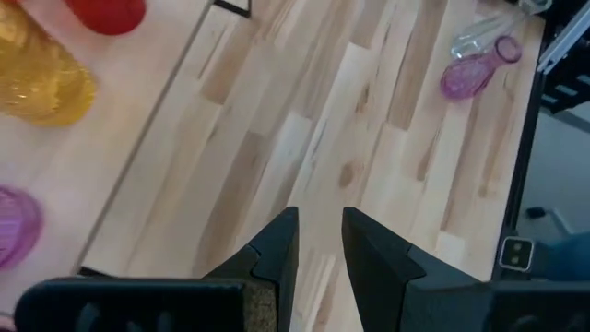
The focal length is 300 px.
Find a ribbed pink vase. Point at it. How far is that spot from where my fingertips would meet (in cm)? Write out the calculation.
Where the fingertips would meet: at (324, 220), depth ≈ 11.0 cm
Ribbed pink vase: at (21, 219), depth ≈ 20.9 cm
Forward = object depth − fingertip depth = 20.9 − 11.0 = 9.9 cm
Right of the fingertips ≈ -20.5 cm
Down from the fingertips ≈ 1.7 cm
Total distance = √(forward² + right² + down²) = √(9.9² + (-20.5)² + 1.7²) = 22.8 cm
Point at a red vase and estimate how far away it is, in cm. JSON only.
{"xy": [112, 17], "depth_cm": 24.1}
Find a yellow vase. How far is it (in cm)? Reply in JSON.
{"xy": [48, 88], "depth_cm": 20.0}
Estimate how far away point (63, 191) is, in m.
0.23
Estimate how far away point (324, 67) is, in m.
0.45
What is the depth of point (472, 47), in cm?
49.5
